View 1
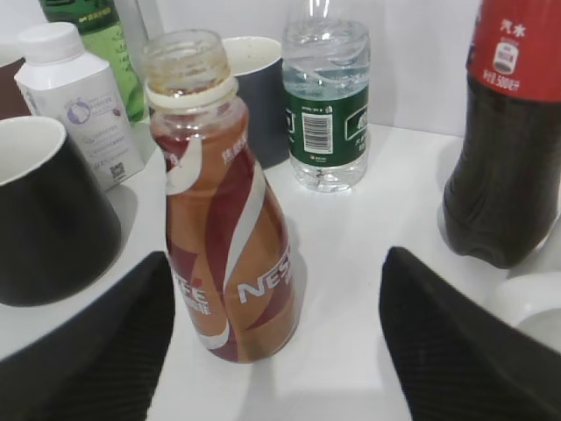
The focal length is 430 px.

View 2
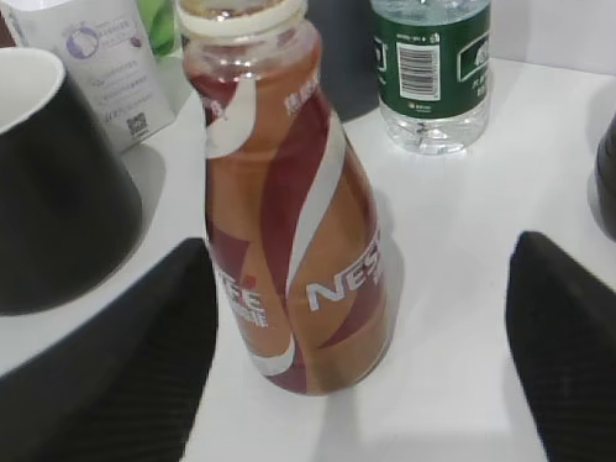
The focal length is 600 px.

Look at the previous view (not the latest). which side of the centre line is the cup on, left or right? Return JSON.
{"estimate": "left"}
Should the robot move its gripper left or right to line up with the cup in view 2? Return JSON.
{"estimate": "left"}
